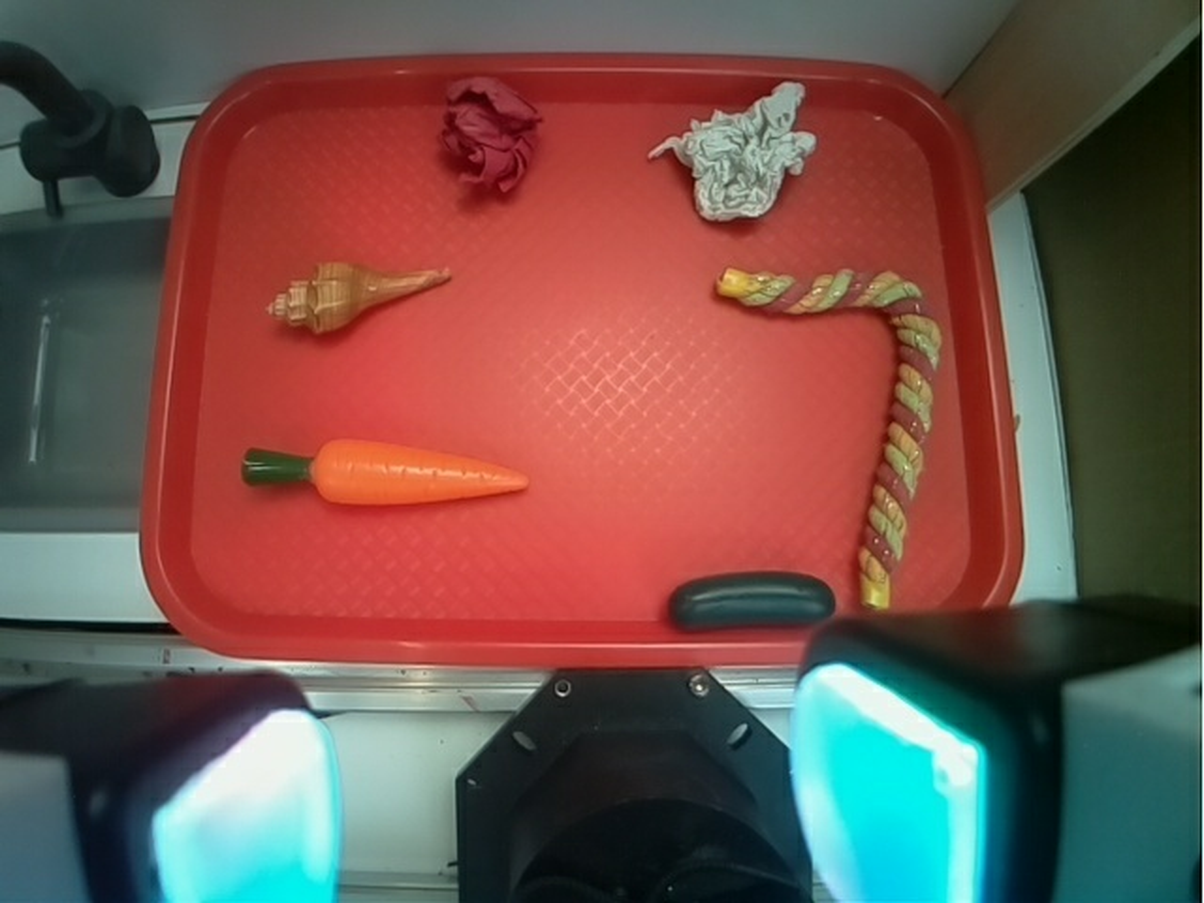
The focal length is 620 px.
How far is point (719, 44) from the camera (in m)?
0.298
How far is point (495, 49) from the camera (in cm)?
30.2
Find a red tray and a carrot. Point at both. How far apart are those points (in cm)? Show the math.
Red tray: pixel (602, 414), depth ≈ 29.3 cm
Carrot: pixel (405, 473), depth ≈ 27.6 cm
Gap in the image plane ≈ 9.3 cm
Depth gap = 29.3 - 27.6 = 1.7 cm
Straight-line distance = √(gap in the image plane² + depth gap²) = √(9.3² + 1.7²) = 9.5 cm
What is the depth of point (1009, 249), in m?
0.310
